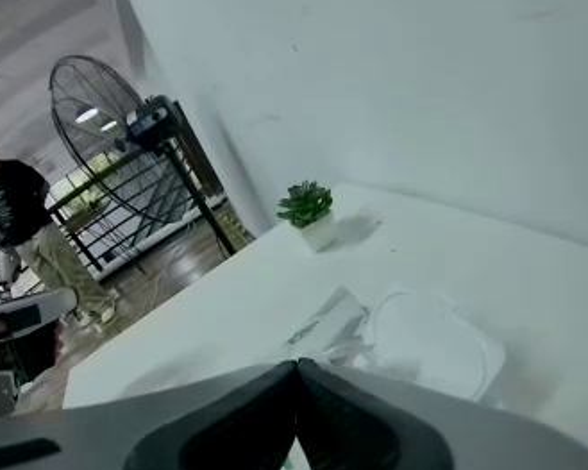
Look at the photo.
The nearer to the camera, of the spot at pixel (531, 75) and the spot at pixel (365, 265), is the spot at pixel (531, 75).
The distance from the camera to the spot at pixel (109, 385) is 300 millimeters.
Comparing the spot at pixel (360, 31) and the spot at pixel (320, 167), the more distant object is the spot at pixel (320, 167).
